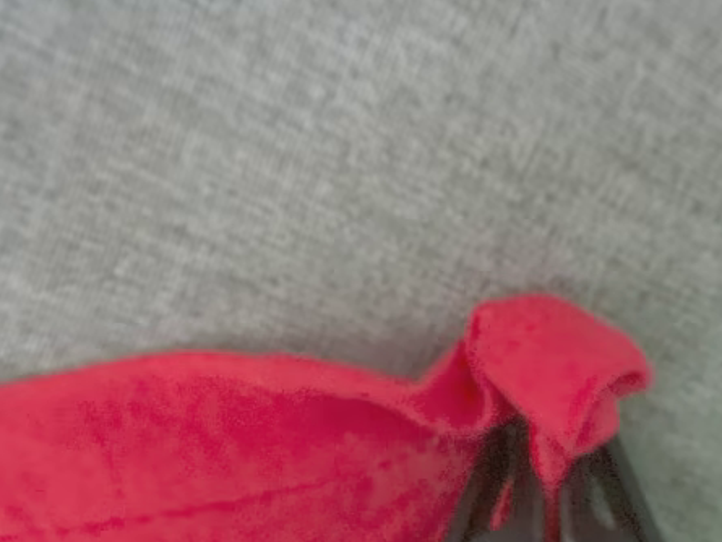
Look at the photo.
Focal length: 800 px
Q1. Would you say the surface at column 271, row 192 lies more than 130 mm from where the camera is? Return a boolean.
A1. False

Q2. Distance of the surface at column 213, row 221 from camera < 43 mm? Return a boolean.
A2. False

Q3. Could you estimate how far the surface at column 670, row 8 is from the camera?
A3. I'd say 82 mm.

Q4. Would you say the surface at column 442, row 296 sits under 50 mm away from the camera? Return a boolean.
A4. False

Q5. Depth of the surface at column 346, row 393 from the viewer?
A5. I'd estimate 84 mm.

Q6. How far is the surface at column 573, row 318 from me, looking through this camera?
A6. I'd say 81 mm.

